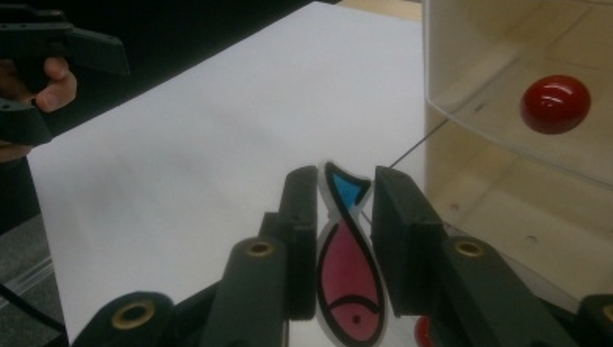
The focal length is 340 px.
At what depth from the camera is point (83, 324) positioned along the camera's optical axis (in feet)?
0.80

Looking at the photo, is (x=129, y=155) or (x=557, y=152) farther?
(x=129, y=155)

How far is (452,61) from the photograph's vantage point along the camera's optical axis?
0.14m

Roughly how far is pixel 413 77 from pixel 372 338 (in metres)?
0.33

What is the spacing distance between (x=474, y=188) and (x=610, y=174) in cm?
12.0

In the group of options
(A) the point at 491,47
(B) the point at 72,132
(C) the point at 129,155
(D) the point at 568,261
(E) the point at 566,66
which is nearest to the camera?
(E) the point at 566,66

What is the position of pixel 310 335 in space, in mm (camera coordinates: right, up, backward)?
(2, -97, -202)

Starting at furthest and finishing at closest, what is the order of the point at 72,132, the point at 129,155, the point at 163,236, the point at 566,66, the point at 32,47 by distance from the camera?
1. the point at 72,132
2. the point at 129,155
3. the point at 163,236
4. the point at 32,47
5. the point at 566,66

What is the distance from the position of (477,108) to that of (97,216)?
1.078 ft

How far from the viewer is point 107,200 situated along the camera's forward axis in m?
0.33

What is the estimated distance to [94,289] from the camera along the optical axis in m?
0.26

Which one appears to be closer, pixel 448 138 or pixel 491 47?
pixel 491 47

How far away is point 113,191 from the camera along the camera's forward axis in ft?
1.12

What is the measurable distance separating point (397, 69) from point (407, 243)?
0.34 meters

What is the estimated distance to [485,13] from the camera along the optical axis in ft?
0.38

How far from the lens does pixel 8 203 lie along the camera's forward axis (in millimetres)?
1166

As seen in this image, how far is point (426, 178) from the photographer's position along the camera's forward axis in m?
0.20

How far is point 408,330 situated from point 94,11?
0.61 metres

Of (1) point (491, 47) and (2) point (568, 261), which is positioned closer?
(1) point (491, 47)

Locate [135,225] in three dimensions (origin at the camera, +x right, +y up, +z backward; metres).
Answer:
(-0.150, -0.046, -0.300)

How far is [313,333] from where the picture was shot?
20.2cm

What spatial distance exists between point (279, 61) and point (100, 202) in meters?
0.27

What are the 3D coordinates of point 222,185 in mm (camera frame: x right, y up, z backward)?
(-76, -11, -311)
